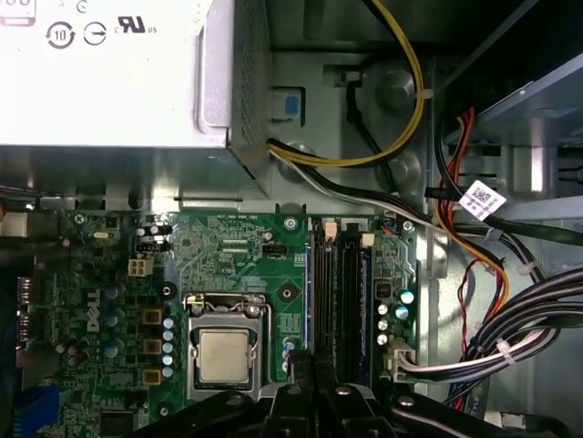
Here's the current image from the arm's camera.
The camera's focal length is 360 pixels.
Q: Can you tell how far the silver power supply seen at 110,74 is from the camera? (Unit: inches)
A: 3.3
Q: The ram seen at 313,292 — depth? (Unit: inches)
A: 8.6
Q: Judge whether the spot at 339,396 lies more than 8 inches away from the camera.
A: no
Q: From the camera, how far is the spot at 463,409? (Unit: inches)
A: 6.5
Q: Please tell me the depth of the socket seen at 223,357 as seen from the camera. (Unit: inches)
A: 8.5
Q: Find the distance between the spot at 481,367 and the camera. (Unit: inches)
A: 6.3
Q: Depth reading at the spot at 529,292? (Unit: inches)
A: 6.5
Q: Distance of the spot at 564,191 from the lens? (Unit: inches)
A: 9.0
